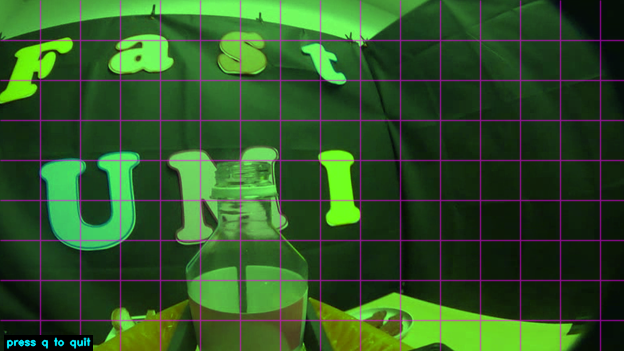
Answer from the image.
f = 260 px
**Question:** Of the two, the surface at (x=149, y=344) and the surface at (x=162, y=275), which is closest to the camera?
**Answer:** Pretty sure it's the surface at (x=149, y=344).

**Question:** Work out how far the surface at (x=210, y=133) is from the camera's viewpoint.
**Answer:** Approximately 74.2 centimeters.

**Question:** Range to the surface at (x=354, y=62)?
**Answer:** Estimated at 127.3 centimeters.

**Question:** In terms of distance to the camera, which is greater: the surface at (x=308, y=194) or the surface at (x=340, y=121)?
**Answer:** The surface at (x=340, y=121) is farther.

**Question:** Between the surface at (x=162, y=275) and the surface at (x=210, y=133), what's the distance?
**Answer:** Close to 49.1 centimeters.

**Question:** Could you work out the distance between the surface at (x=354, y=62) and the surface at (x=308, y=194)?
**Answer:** 89.7 centimeters or so.

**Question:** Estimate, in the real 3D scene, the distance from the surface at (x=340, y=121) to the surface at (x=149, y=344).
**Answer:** About 105.2 centimeters, straight-line.

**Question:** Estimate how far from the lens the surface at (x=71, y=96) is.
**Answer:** 51.8 centimeters from the camera.

